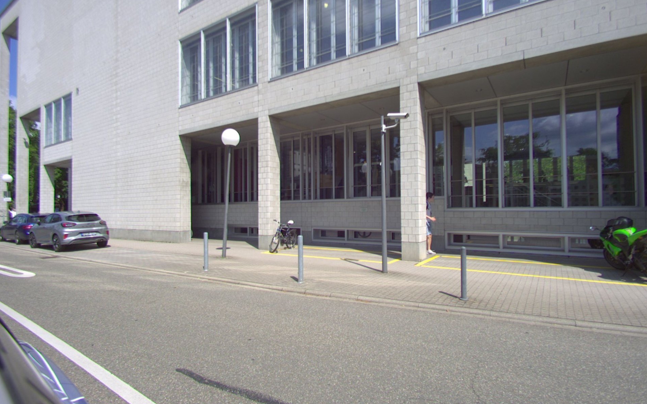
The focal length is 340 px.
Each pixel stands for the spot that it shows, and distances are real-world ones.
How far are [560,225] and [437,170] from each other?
13.1 feet

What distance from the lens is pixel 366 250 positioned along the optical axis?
40.3 ft

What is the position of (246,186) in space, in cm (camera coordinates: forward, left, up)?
(1876, 427, 86)

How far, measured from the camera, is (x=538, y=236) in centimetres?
976

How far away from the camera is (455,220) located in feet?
36.0

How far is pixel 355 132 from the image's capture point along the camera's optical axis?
13572 millimetres

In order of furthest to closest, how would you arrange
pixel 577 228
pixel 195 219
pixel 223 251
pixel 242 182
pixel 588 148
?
pixel 588 148 > pixel 195 219 > pixel 242 182 > pixel 223 251 > pixel 577 228

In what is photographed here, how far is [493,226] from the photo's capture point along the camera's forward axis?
408 inches

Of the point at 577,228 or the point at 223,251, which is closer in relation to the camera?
the point at 577,228

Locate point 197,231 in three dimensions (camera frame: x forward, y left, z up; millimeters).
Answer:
(18243, 6825, -1556)

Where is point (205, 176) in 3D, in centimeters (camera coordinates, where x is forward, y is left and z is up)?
(2270, 797, 164)

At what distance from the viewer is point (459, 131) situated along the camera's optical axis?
45.2 feet

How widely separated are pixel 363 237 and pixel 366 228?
2.60ft

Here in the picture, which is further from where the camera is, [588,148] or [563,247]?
[588,148]

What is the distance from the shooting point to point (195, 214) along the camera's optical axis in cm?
1836

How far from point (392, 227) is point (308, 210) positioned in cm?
375

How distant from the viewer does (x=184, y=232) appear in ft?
50.0

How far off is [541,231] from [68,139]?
1056 inches

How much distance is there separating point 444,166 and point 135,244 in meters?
14.5

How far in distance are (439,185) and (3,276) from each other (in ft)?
42.0

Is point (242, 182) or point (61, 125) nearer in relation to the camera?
point (242, 182)

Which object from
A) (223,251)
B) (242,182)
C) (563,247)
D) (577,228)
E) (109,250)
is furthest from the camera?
(242,182)

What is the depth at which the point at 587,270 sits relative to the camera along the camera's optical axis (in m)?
7.65
